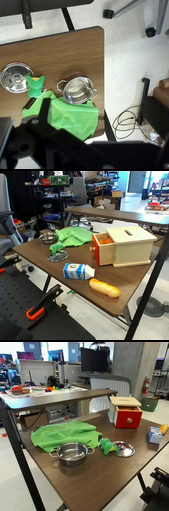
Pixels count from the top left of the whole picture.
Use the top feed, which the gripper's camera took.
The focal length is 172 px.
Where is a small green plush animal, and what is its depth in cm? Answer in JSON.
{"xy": [34, 85], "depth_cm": 49.4}
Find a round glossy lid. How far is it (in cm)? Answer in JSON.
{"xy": [10, 80], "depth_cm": 50.3}
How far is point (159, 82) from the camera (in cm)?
152.2
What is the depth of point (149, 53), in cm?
134.1
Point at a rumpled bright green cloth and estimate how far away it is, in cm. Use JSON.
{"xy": [69, 115], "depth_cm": 58.8}
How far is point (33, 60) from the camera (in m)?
0.490
